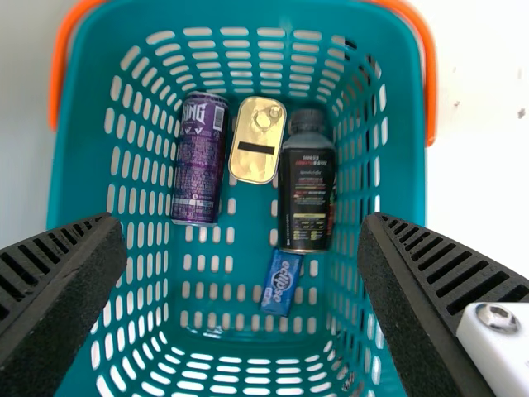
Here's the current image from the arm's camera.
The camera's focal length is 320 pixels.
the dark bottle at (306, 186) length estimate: 6.6 inches
